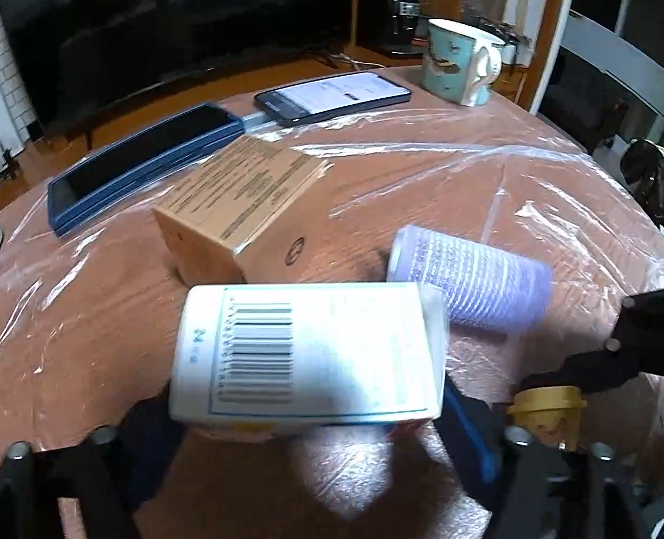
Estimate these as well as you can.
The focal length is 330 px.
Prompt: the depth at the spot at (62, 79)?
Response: about 63.0 centimeters

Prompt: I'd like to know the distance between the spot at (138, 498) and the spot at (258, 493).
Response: about 6.0 centimeters

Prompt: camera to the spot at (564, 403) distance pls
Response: about 9.4 centimeters

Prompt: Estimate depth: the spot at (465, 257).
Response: about 12.6 centimeters

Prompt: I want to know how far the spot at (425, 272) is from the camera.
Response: about 12.3 centimeters

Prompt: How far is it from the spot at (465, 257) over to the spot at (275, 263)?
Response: about 7.6 centimeters

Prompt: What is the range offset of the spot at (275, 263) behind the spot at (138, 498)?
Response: about 7.1 centimeters

